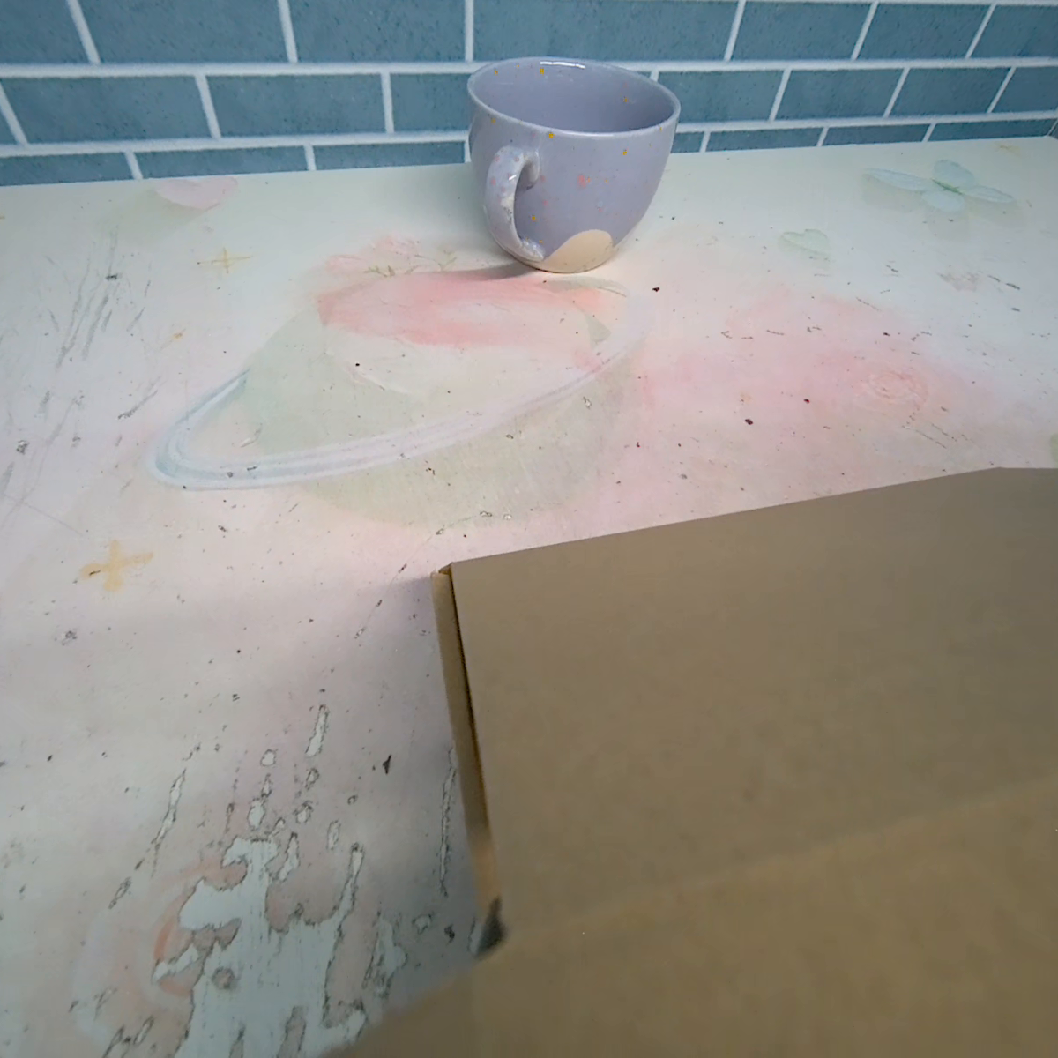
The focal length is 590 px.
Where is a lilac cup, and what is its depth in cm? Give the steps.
Pixel: (551, 196)
Opposite edges: (573, 60), (573, 271)
Apparent size = 271 - 60 = 211 px
Physical size ≈ 12.6 cm
Depth = focal length × physical size / apparent size = 590 × 12.6 / 211 = 35.2 cm
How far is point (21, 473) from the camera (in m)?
0.253
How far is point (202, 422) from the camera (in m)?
0.277
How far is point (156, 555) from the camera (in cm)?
23.2
